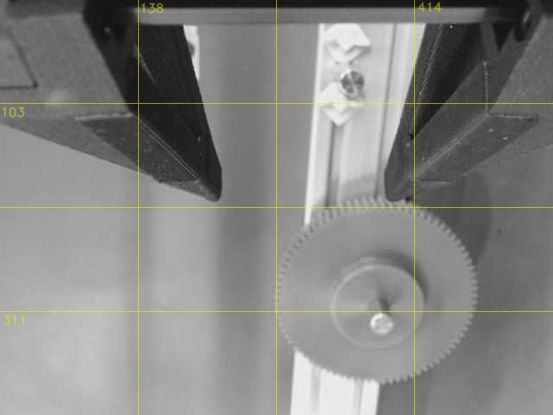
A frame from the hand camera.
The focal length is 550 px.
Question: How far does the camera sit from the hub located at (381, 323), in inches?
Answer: 11.3 inches

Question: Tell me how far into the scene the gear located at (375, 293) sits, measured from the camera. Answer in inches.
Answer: 11.8 inches

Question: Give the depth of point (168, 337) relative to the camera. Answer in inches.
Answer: 14.8 inches

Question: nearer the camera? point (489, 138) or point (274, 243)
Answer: point (489, 138)

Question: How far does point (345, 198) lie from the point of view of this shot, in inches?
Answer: 12.7 inches

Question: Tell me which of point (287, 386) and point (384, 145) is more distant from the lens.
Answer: point (287, 386)

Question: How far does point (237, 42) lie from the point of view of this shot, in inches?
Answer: 12.3 inches

